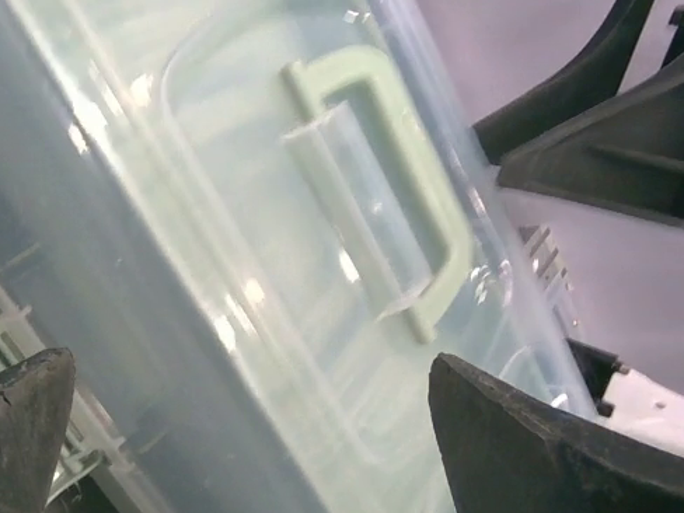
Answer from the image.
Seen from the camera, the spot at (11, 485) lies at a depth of 103 millimeters.
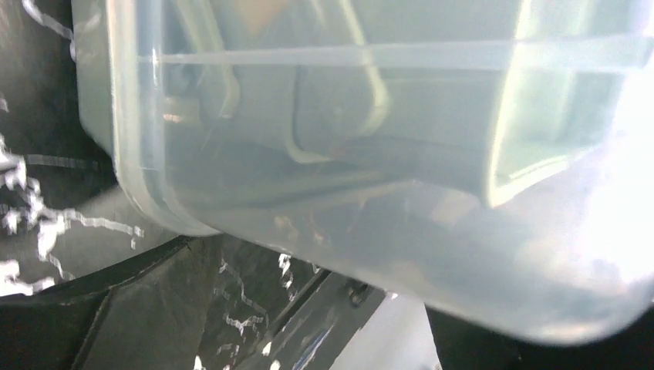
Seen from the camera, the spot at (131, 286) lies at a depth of 77 millimeters.
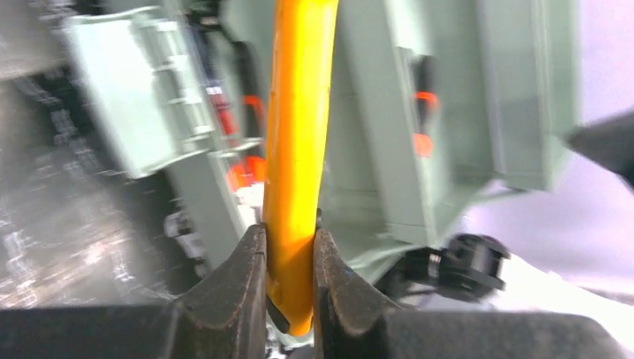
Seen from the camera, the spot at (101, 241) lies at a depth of 287 millimeters.
